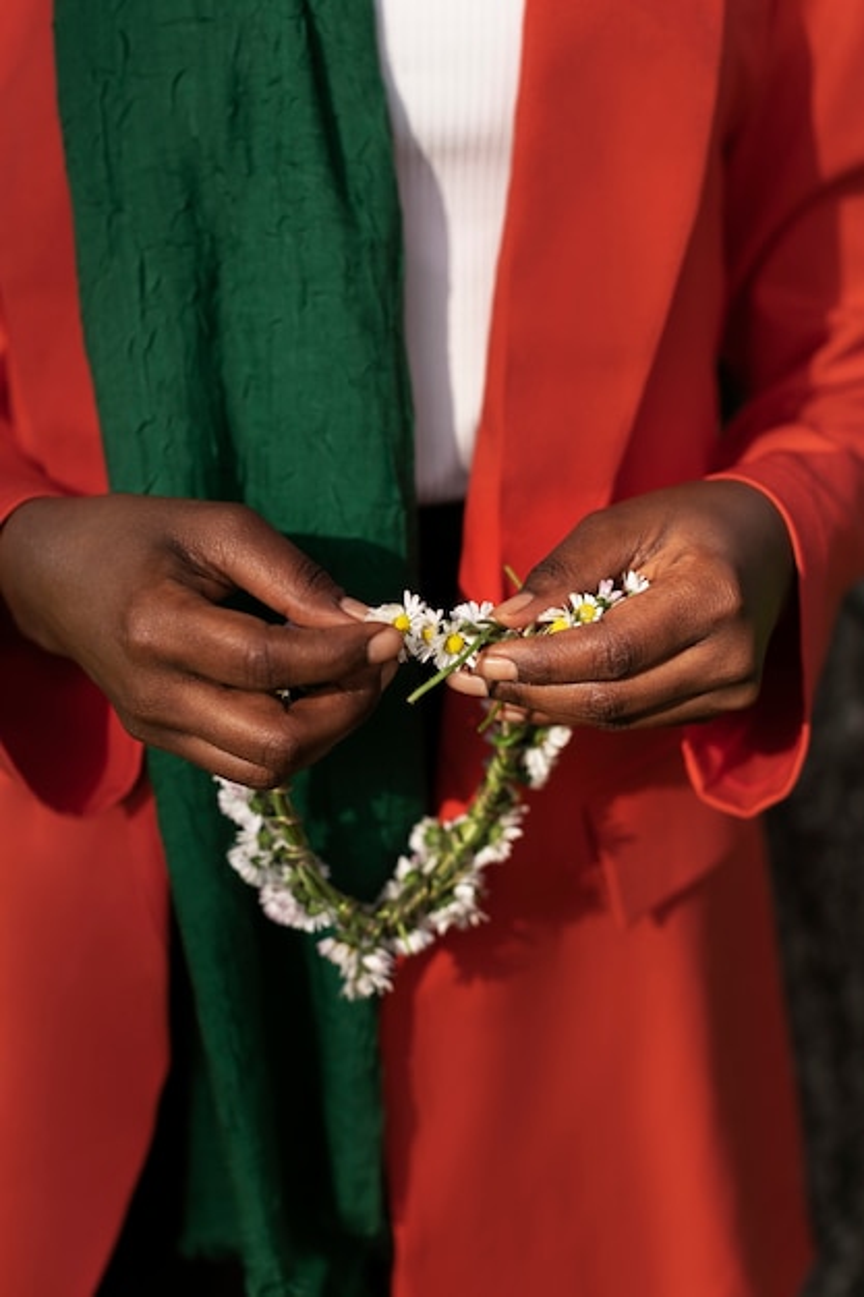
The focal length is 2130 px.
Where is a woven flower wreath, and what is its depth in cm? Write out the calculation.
Pixel: (434, 842)
Edge pixels: (318, 945), (628, 572)
Size in pixels = √((628 - 318)² + (945 - 572)²) = 485 px
True size ≈ 17.0 cm
Distance from the camera = focal length × true size / size in pixels = 2130 × 17.0 / 485 = 74.7 cm
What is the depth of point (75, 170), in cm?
69.7
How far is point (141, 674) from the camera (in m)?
0.678
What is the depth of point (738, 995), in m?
0.886
